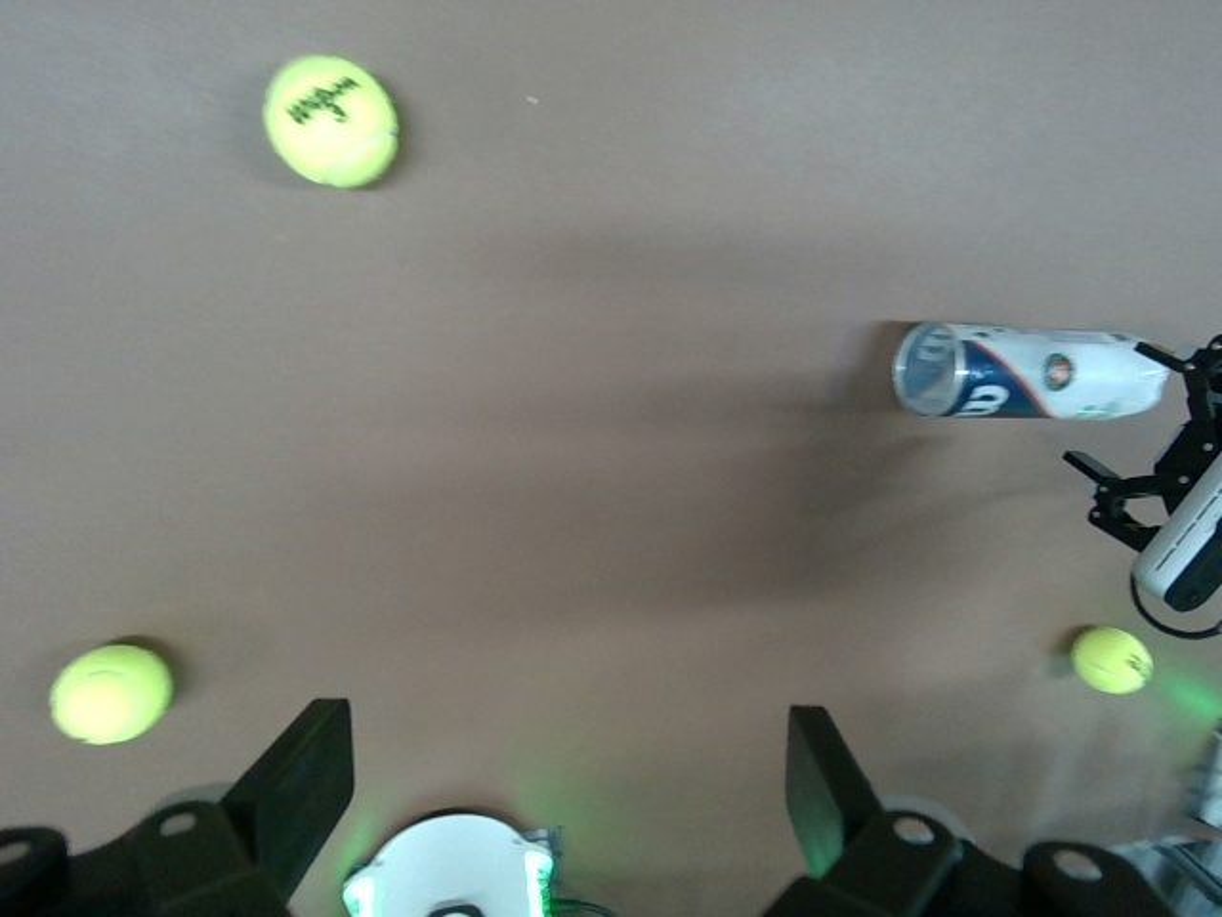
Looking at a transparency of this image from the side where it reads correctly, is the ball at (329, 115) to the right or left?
left
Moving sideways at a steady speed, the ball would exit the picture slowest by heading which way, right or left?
right
